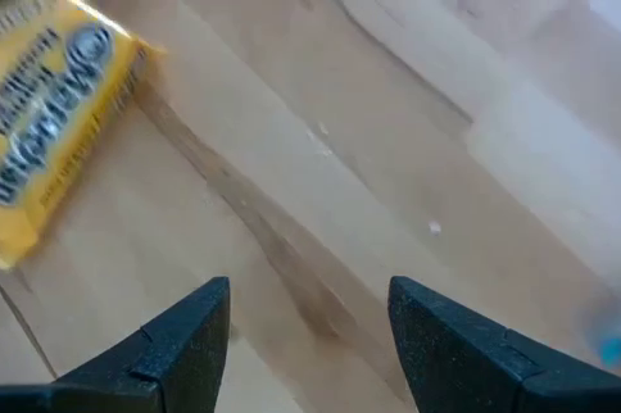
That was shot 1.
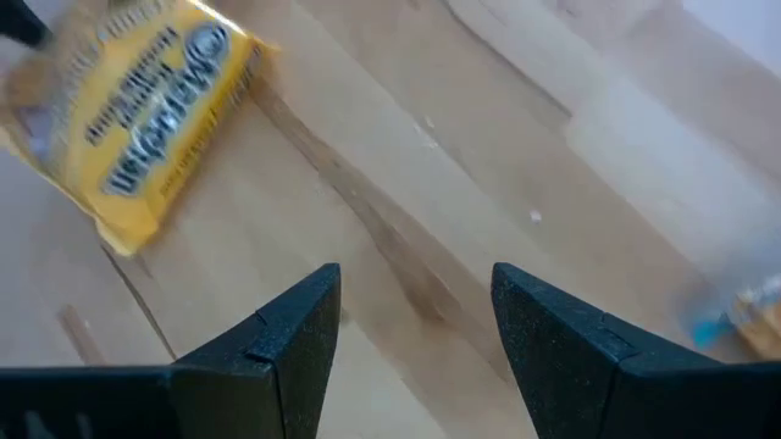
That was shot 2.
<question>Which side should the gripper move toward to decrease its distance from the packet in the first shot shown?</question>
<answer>Left</answer>
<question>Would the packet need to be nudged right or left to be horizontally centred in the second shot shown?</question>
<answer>Right</answer>
